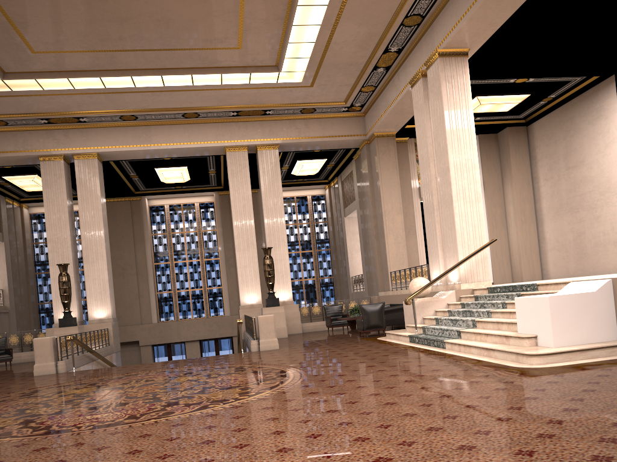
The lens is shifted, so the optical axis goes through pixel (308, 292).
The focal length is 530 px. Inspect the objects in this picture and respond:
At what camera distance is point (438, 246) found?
12.8m

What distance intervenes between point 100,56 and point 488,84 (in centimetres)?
1018

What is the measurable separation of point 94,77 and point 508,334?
1203cm

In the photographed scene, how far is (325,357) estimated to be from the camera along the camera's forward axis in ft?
31.7

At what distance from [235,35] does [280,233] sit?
6645 mm

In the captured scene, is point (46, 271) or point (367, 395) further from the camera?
point (46, 271)

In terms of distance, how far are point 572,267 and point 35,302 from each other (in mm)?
21254

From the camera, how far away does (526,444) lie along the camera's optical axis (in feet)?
11.2

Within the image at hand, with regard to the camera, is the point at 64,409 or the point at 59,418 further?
the point at 64,409

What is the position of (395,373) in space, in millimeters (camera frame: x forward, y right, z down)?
(6929, 1136, 1065)

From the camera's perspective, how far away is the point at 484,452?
3344 mm

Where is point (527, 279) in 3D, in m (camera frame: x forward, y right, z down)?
(18.25, 7.53, -0.43)

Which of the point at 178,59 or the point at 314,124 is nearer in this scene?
the point at 178,59

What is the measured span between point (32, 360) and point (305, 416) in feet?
46.5

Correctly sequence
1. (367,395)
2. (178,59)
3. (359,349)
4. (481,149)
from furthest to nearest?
(481,149)
(178,59)
(359,349)
(367,395)

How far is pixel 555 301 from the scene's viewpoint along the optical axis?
682 centimetres

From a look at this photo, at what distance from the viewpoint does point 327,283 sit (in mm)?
25387

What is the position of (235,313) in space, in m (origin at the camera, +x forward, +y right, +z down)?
(24.05, -3.32, 0.99)

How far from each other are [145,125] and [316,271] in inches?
430

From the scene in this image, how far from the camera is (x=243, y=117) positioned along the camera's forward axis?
17382 mm

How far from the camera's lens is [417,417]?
174 inches

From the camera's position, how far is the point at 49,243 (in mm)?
16560

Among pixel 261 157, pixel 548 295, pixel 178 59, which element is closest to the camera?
pixel 548 295
